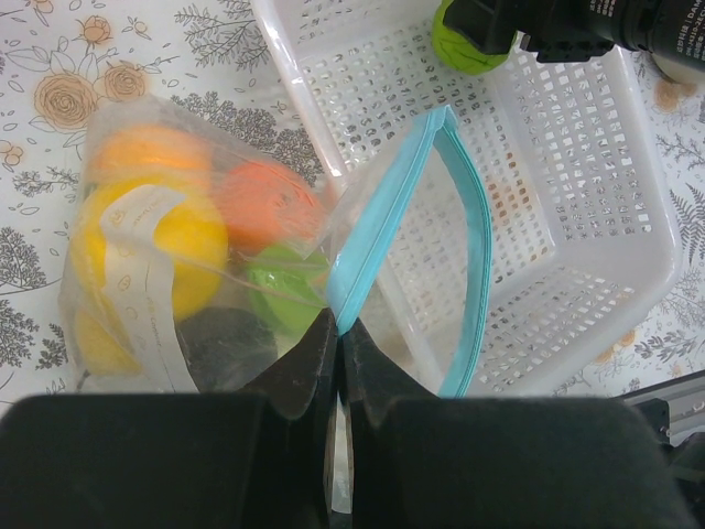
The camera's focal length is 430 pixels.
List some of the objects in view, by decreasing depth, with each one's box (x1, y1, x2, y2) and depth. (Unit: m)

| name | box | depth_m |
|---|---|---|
| white plastic basket | [253, 0, 682, 395] | 0.424 |
| black ball | [176, 307, 278, 392] | 0.280 |
| yellow ball | [69, 172, 228, 321] | 0.229 |

